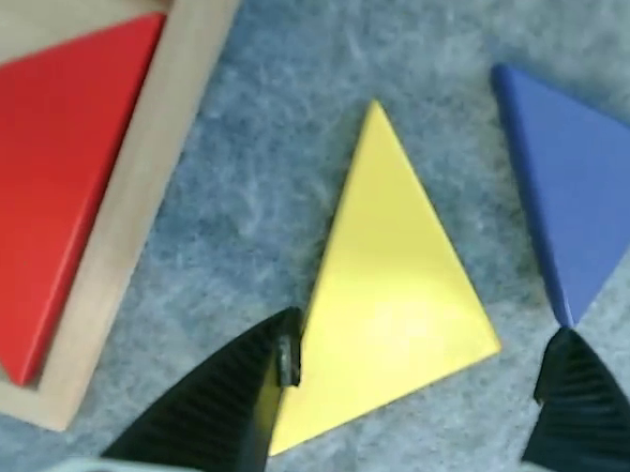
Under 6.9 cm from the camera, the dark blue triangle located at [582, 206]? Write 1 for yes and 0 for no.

0

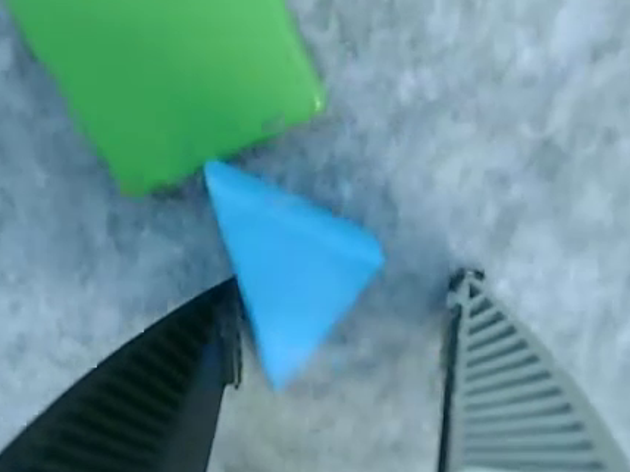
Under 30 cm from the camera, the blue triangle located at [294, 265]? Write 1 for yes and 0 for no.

1

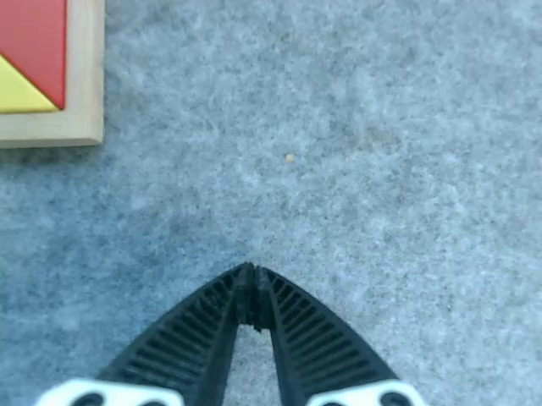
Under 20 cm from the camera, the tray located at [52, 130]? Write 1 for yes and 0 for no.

1

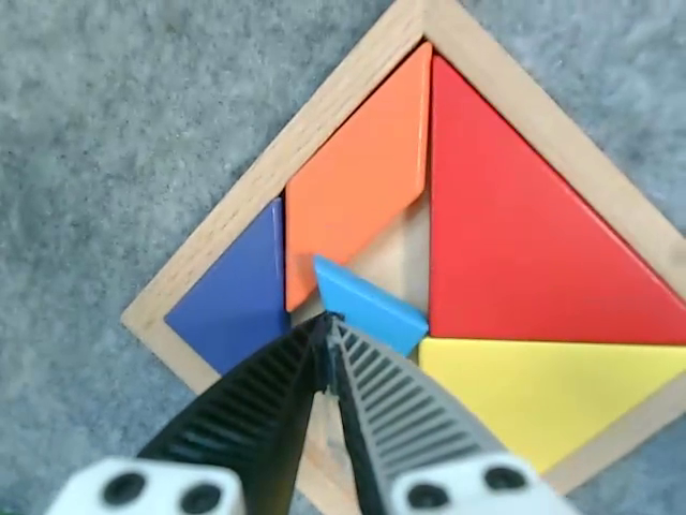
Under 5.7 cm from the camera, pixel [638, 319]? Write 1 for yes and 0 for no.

0

